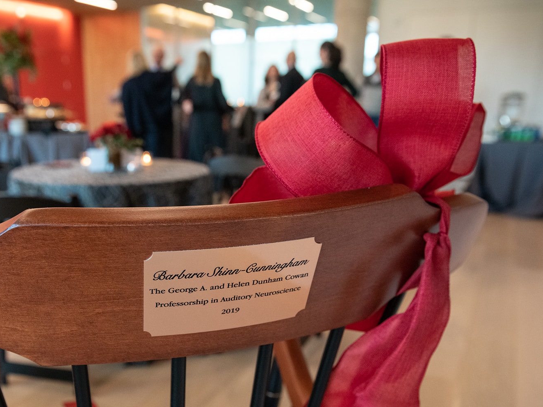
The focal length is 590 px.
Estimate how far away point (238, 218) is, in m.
0.910
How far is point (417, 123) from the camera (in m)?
1.024
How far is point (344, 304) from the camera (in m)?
1.027
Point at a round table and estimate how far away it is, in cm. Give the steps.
Pixel: (116, 183)
Opposite edges: (7, 182), (211, 186)
Size in the image = √((211 − 7)² + (186 − 182)²) = 204 px
Actual size ≈ 109.5 cm
Distance = focal length × actual size / size in the image = 590 × 109.5 / 204 = 316.7 cm
